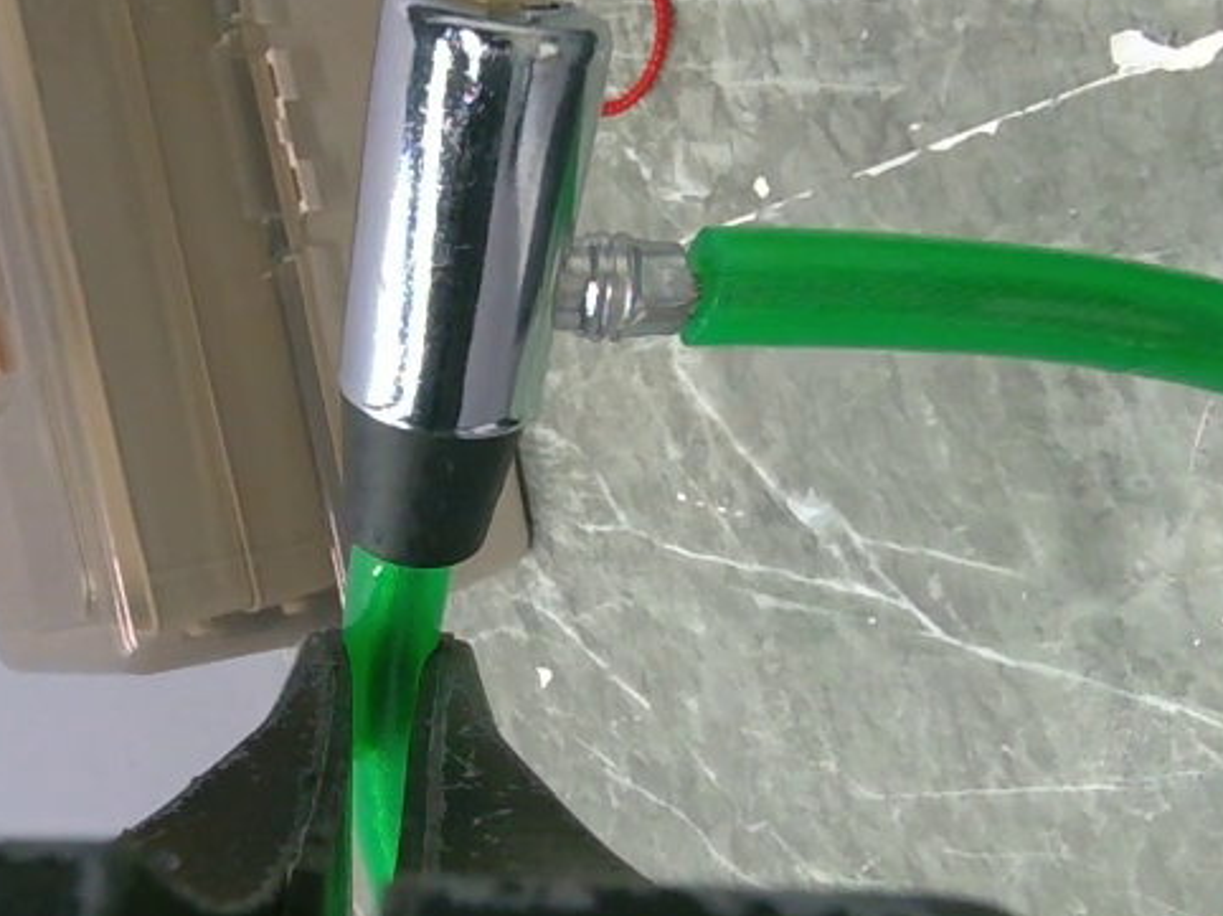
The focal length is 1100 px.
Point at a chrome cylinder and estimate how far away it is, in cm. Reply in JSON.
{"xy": [488, 64], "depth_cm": 9.2}
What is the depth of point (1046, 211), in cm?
32.9
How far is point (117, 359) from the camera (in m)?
0.427
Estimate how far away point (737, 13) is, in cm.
39.7
